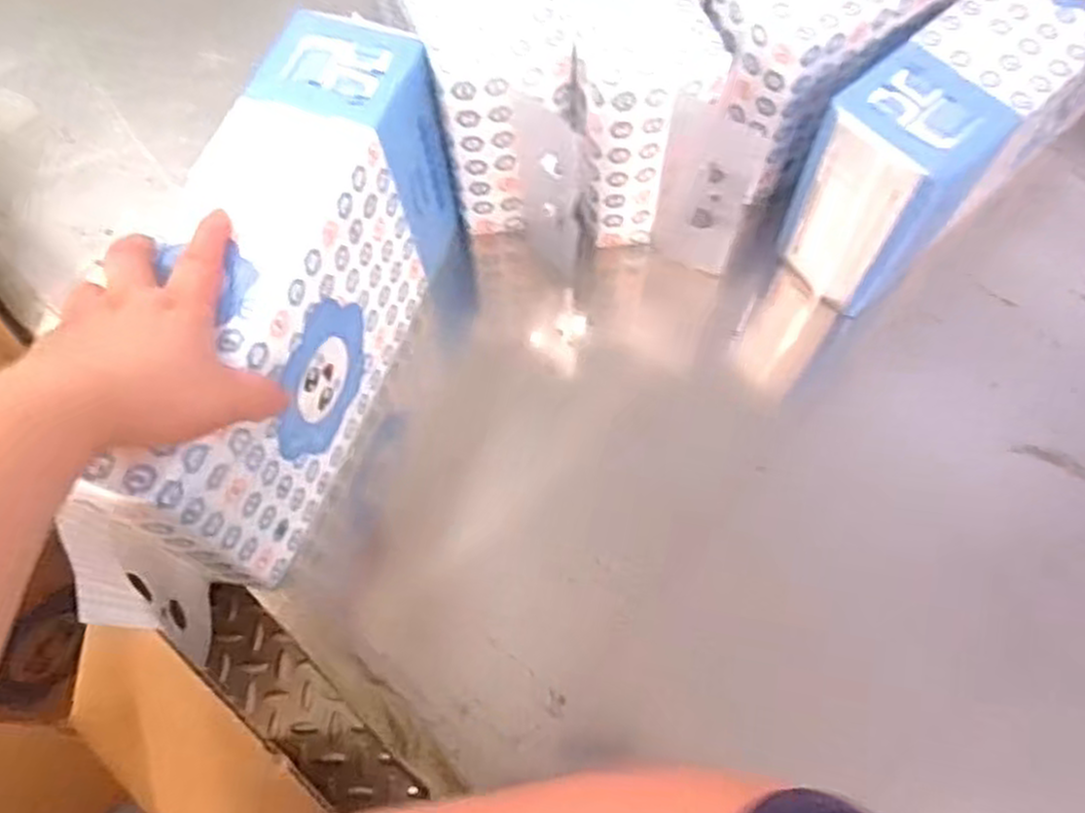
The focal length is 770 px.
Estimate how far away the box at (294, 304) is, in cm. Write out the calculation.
Opposite edges: (420, 42), (109, 504)
Real span ≈ 34.8 cm
Span in pixels = √((420 − 109)² + (504 − 42)²) = 557 px
Depth = focal length × real span / span in pixels = 770 × 34.8 / 557 = 48.1 cm
